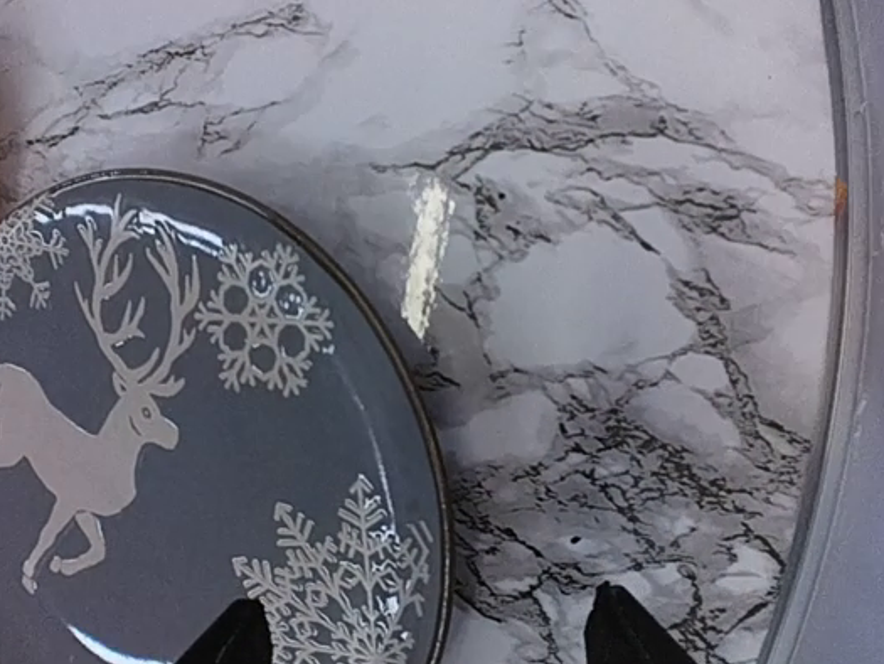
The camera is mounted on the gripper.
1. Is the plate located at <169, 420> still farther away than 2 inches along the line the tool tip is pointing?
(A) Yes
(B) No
(A)
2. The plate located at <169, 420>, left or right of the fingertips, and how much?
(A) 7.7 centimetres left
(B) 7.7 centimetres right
(A)
